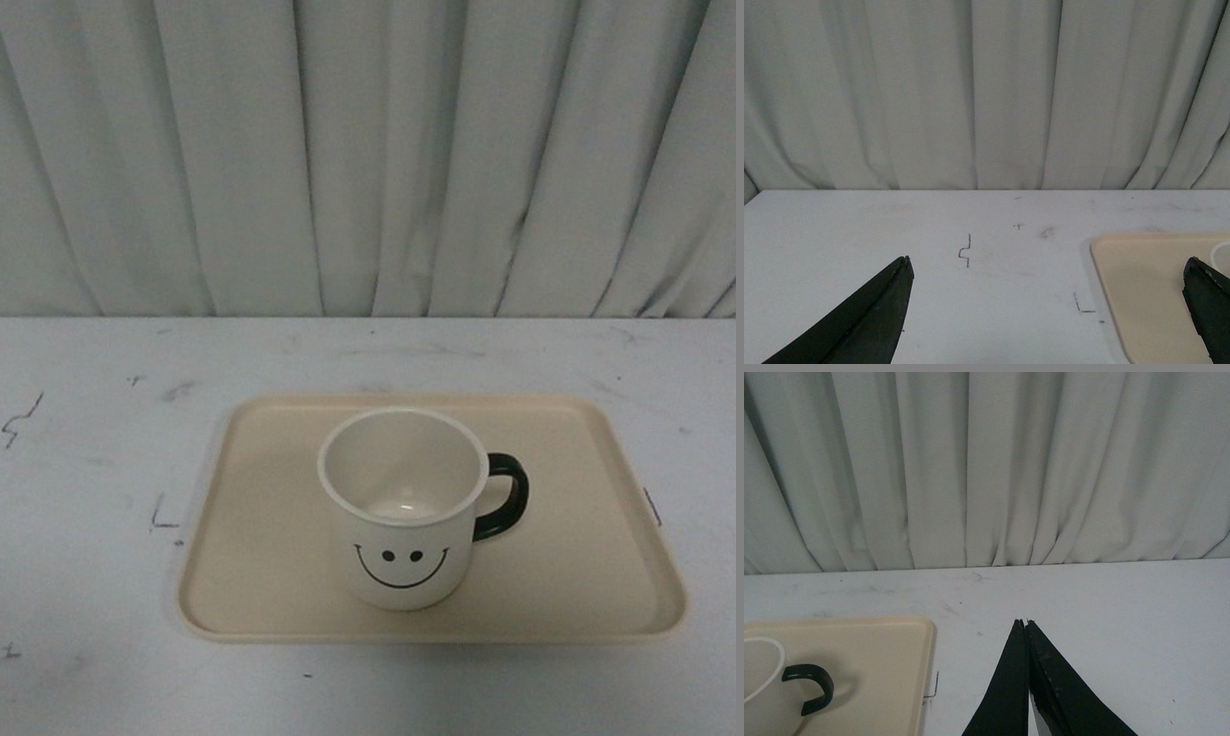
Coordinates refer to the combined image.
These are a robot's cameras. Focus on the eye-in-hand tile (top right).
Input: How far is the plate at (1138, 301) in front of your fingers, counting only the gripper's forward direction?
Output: 20.6 cm
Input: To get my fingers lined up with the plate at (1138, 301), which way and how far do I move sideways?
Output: right 14.7 cm
